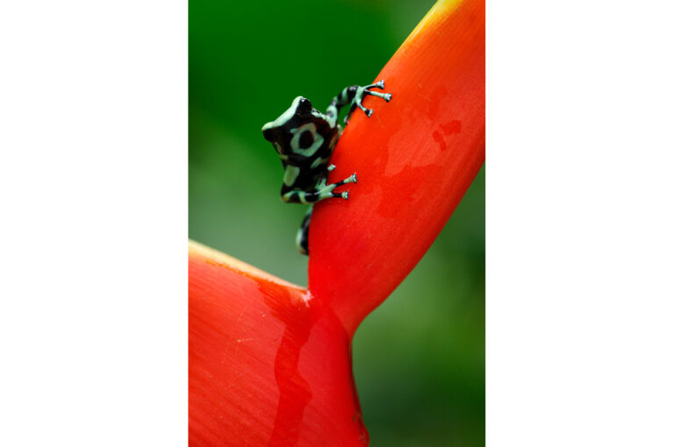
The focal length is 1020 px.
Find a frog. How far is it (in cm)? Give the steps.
Location: (313, 150)
Opposite edges: (297, 250), (347, 87)
Size in pixels = sqrt((347 - 297)^2 + (250 - 87)^2) = 170 px
Physical size: about 2.9 cm
Distance from the camera = focal length * physical size / size in pixels = 1020 * 2.9 / 170 = 17.4 cm
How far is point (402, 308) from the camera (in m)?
0.178
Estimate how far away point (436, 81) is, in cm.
16.8
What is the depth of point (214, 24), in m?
0.183
